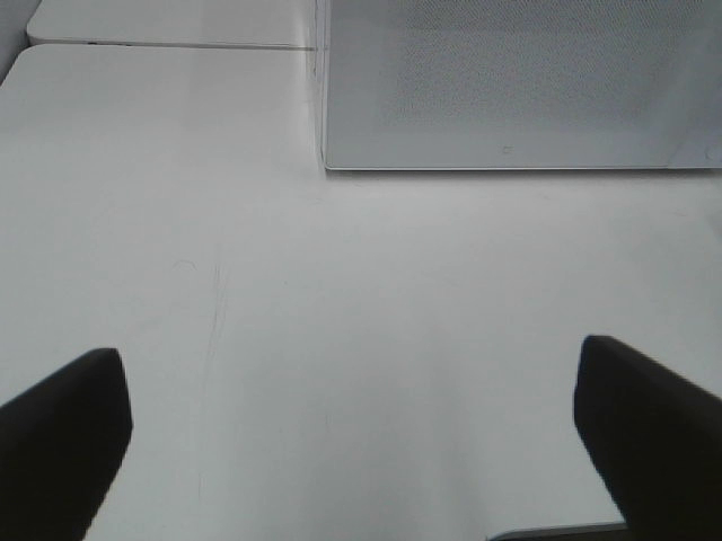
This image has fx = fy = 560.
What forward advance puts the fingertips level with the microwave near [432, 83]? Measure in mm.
378 millimeters
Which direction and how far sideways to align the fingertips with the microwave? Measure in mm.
67 millimeters to the right
